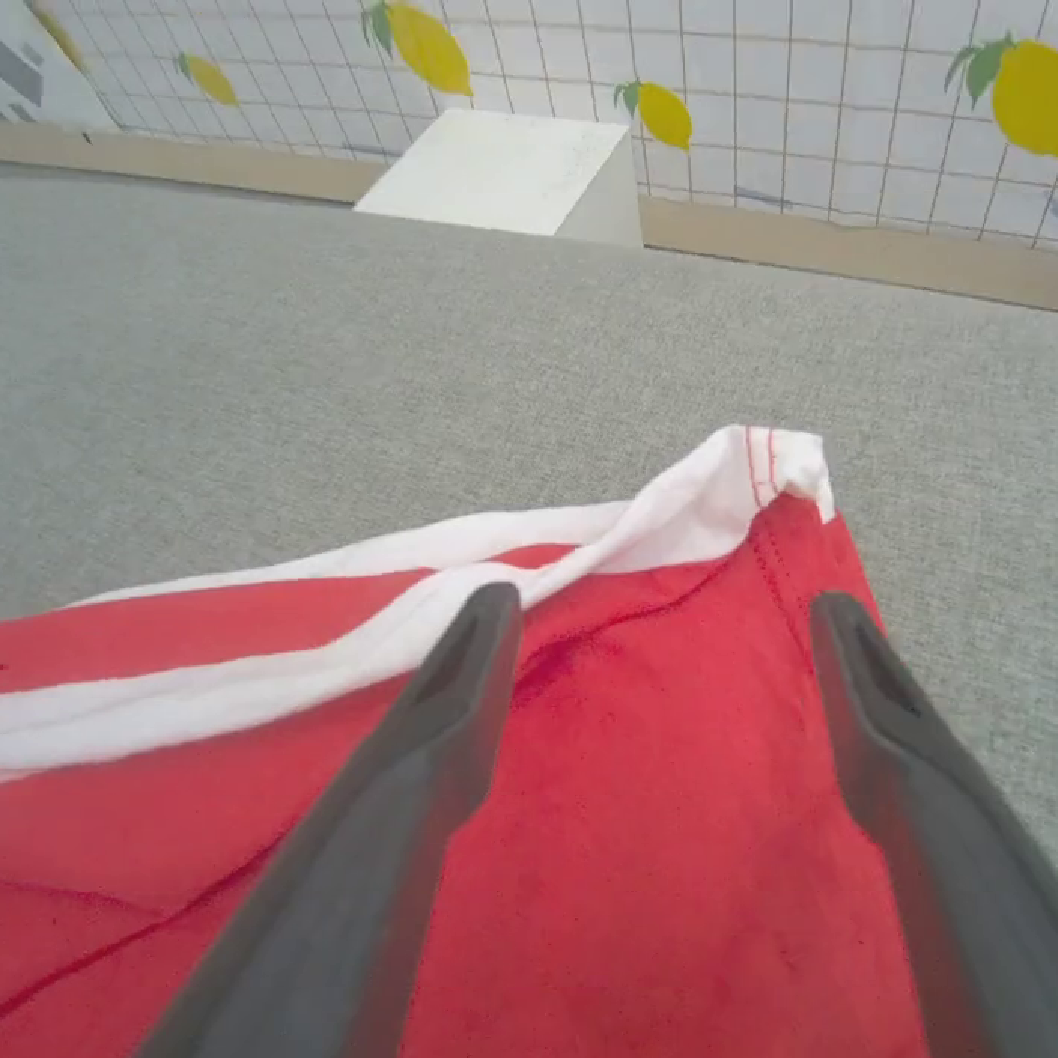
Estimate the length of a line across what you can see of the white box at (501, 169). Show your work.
Actual size ≈ 24.5 cm
Endpoints: (402, 156), (636, 188)
Apparent size = √((636 - 402)² + (188 - 156)²) = 236 px
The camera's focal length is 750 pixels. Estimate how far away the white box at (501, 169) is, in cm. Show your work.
Depth = focal length × actual size / apparent size = 750 × 24.5 / 236 = 77.9 cm
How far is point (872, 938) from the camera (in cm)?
13.0
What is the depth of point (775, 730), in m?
0.162
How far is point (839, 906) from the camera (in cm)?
13.4
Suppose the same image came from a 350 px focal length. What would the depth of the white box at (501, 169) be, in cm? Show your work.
Depth = focal length × actual size / apparent size = 350 × 24.5 / 236 = 36.3 cm
